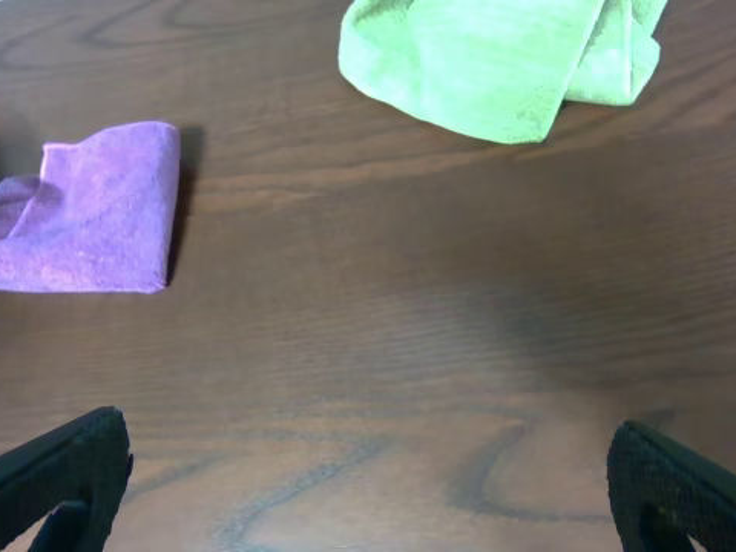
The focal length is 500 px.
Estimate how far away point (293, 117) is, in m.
0.407
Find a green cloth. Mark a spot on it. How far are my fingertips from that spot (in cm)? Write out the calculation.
Where the fingertips would meet: pixel (365, 456), depth: about 9.5 cm
Green cloth: pixel (479, 63), depth: about 36.0 cm
Ahead = object depth - fingertip depth = 36.0 - 9.5 = 26.5 cm
Right of the fingertips: about 8.2 cm
Down from the fingertips: about -18.8 cm
Distance = sqrt(ahead^2 + right^2 + down^2) = sqrt(26.5^2 + 8.2^2 + (-18.8)^2) = 33.5 cm
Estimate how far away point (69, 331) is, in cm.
36.5
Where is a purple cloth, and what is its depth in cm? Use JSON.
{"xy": [69, 235], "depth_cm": 35.7}
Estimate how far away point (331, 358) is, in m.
0.318
